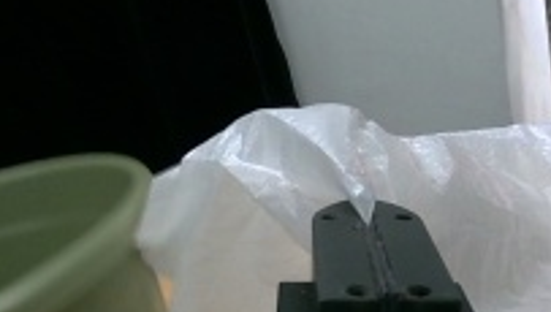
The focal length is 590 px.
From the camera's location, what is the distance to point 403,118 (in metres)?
1.921

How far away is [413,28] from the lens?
1807 millimetres

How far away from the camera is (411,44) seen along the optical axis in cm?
183.0

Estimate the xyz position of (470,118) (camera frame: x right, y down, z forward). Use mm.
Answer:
(610, -117, 1823)

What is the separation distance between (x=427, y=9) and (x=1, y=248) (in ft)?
5.374

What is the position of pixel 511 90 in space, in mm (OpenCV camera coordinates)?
(713, -195, 1764)

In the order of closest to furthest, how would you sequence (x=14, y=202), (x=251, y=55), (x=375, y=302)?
(x=375, y=302) < (x=14, y=202) < (x=251, y=55)

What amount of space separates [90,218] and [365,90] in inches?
67.05

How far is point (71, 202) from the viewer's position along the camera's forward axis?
311mm

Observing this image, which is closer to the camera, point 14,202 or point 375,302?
point 375,302

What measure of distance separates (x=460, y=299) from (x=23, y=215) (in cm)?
29.2

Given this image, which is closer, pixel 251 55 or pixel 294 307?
pixel 294 307

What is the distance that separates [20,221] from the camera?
1.057ft

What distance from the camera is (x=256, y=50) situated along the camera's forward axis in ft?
5.498

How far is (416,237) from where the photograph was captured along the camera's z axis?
0.320 feet

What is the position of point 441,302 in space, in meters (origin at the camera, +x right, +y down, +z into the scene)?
(0.022, 0.020, 0.076)

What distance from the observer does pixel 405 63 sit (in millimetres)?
1855

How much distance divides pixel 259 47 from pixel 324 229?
166.5cm

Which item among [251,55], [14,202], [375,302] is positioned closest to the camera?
[375,302]

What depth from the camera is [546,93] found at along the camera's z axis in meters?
2.172

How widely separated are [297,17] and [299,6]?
0.116ft

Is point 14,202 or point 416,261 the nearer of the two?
point 416,261
